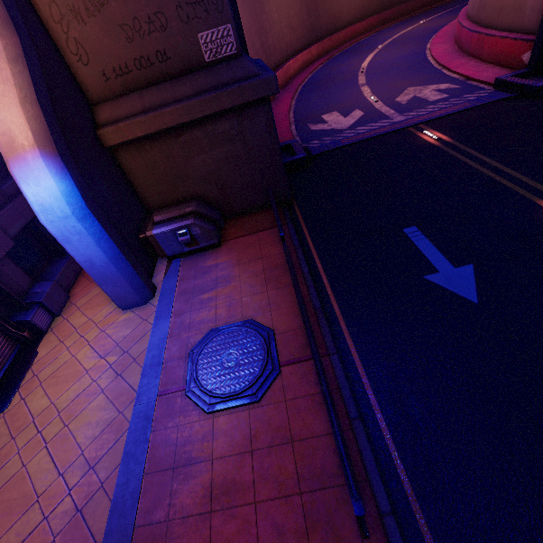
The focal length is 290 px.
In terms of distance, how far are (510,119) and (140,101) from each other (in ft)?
44.4

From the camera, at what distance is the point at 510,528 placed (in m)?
3.68

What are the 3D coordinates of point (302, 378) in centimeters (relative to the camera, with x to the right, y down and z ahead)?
(59, 206, 555)

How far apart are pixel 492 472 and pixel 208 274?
7.25 m

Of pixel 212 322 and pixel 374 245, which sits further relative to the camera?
pixel 374 245

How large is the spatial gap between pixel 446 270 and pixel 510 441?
3670 mm

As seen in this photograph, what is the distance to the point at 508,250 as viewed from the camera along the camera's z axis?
6.89 meters

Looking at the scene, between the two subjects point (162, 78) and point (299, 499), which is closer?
point (299, 499)

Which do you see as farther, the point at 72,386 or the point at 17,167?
the point at 72,386

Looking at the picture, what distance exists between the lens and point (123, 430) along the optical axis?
18.4 ft

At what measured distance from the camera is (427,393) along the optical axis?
5.04 meters

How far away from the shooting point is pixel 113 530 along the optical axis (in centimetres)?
442

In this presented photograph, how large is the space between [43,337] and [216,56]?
9.36 meters

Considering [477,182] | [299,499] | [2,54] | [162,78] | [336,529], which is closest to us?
[336,529]

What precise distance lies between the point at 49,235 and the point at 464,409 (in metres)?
13.1

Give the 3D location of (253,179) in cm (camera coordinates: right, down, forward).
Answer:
(-65, -313, 992)

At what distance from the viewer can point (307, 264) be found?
8.17 metres

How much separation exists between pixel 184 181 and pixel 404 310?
773cm

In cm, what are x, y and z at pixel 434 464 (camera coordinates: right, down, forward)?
(242, 287, 431)

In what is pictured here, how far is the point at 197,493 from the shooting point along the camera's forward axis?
4547mm

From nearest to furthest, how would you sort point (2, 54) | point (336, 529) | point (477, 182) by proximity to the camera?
point (336, 529) → point (2, 54) → point (477, 182)

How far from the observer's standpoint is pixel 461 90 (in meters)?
15.0

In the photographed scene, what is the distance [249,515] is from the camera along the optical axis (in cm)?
420
